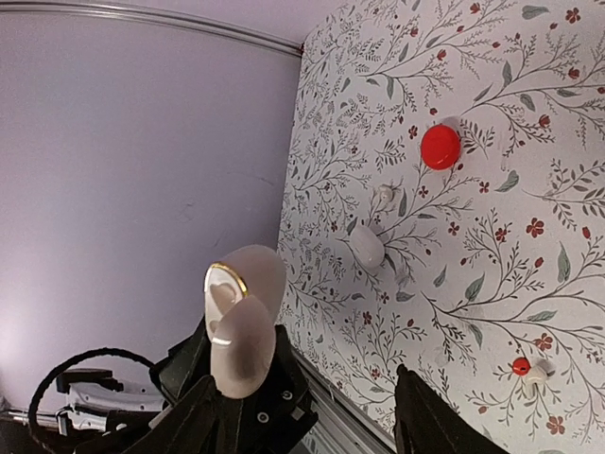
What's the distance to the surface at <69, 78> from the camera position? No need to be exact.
55 centimetres
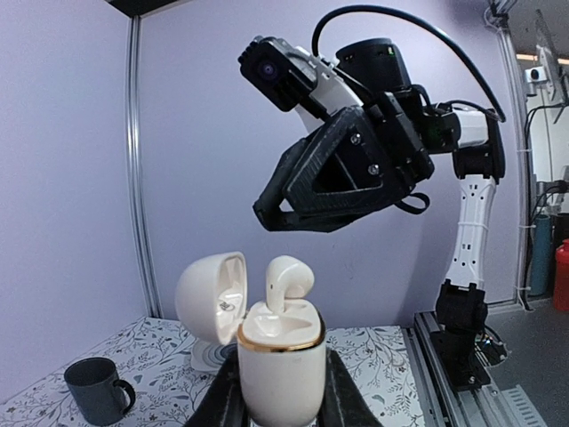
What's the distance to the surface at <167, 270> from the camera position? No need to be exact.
82 centimetres
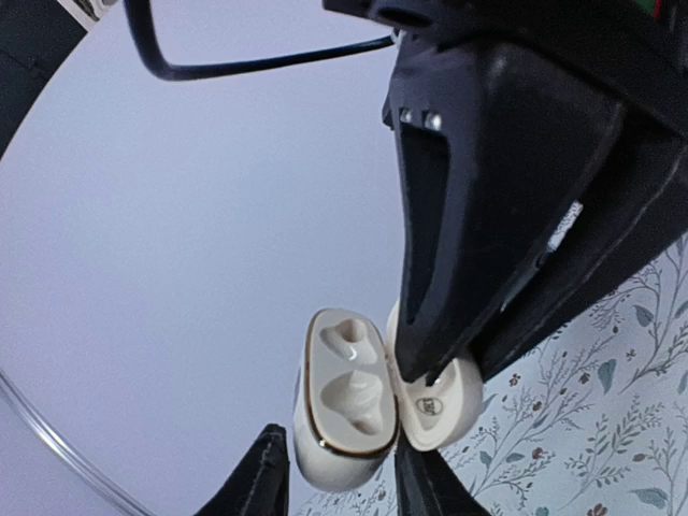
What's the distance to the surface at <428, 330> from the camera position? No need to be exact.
8 centimetres
